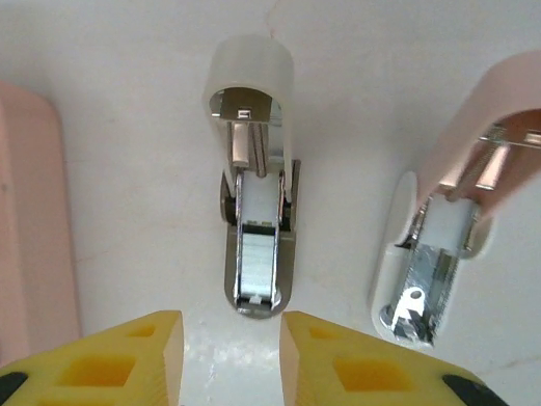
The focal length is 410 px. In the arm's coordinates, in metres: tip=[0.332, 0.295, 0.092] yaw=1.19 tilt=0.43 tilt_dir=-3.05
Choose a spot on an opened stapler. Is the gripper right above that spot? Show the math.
Opened stapler: pixel (257, 248)
Going straight down, the gripper lands at: (263, 261)
Offset right in the image ≈ -0.002 m
Offset up in the image ≈ 0.005 m
Image right, in the arm's axes = (cos(yaw), sin(yaw)) = (cos(1.19), sin(1.19)) = (0.372, 0.928)
Image up, in the arm's axes = (-sin(yaw), cos(yaw)) = (-0.928, 0.372)
Move = offset right × image right + offset up × image up = -0.002 × (0.372, 0.928) + 0.005 × (-0.928, 0.372) = (-0.005, 0.000) m
Target = tip + move = (0.332, 0.295) + (-0.005, 0.000) = (0.327, 0.295) m
Length of the move = √((-0.005)² + 0.000²) = 0.005 m
Lined up (within 0.02 m)? 0.005 < 0.02, so yes
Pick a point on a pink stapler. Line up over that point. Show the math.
Pink stapler: pixel (509, 112)
Going straight down, the gripper lands at: (263, 261)
Offset right in the image ≈ 0.058 m
Offset up in the image ≈ 0.050 m
Image right, in the arm's axes = (cos(yaw), sin(yaw)) = (cos(1.19), sin(1.19)) = (0.372, 0.928)
Image up, in the arm's axes = (-sin(yaw), cos(yaw)) = (-0.928, 0.372)
Move = offset right × image right + offset up × image up = 0.058 × (0.372, 0.928) + 0.050 × (-0.928, 0.372) = (-0.025, 0.072) m
Target = tip + move = (0.332, 0.295) + (-0.025, 0.072) = (0.307, 0.367) m
Length of the move = √((-0.025)² + 0.072²) = 0.076 m
Lined up already (within 0.02 m)? 0.076 ≥ 0.02, so no
